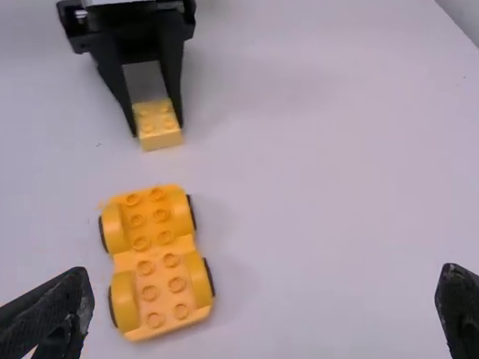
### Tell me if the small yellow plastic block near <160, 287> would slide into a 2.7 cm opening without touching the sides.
Nope

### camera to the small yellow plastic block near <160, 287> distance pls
~21 cm

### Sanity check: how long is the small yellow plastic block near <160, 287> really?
~9 cm

